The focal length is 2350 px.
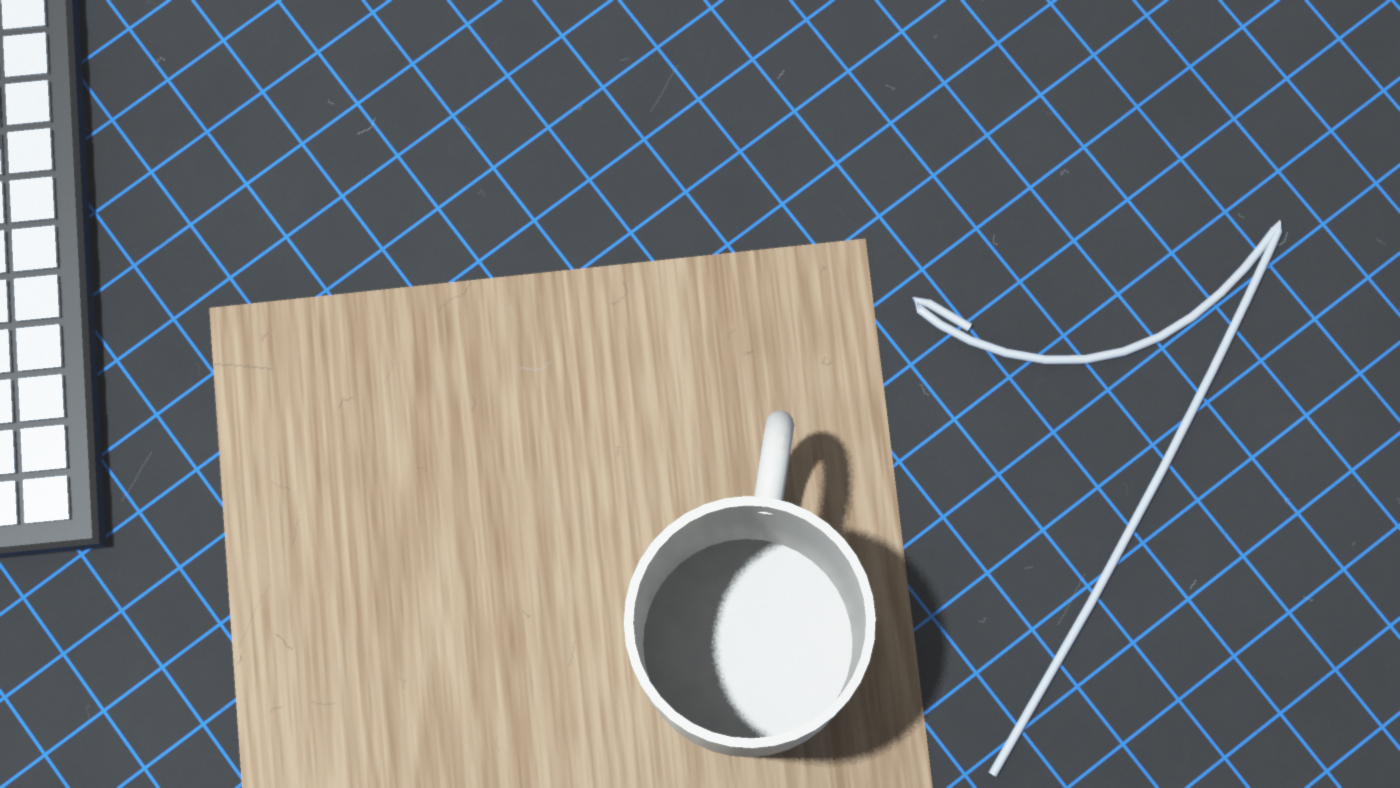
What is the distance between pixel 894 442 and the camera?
0.875 meters

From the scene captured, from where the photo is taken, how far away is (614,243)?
891mm

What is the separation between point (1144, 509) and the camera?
0.866 m

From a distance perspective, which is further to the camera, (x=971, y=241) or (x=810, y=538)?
(x=971, y=241)

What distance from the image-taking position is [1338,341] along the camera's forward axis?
0.880 metres

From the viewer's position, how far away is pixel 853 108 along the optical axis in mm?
899

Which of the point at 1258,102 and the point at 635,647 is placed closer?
the point at 635,647

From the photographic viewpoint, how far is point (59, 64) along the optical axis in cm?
89.2

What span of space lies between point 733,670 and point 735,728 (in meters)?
0.021

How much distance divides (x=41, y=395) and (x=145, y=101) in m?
0.123

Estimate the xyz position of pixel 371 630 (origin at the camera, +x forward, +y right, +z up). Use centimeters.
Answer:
(86.4, -12.1, -8.7)

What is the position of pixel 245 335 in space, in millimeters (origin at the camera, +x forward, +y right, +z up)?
(885, -171, 22)

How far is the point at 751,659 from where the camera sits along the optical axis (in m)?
0.856

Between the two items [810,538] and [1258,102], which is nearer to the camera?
[810,538]

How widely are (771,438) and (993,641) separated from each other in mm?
131

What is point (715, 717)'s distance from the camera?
0.852m

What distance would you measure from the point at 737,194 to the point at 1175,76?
174 millimetres
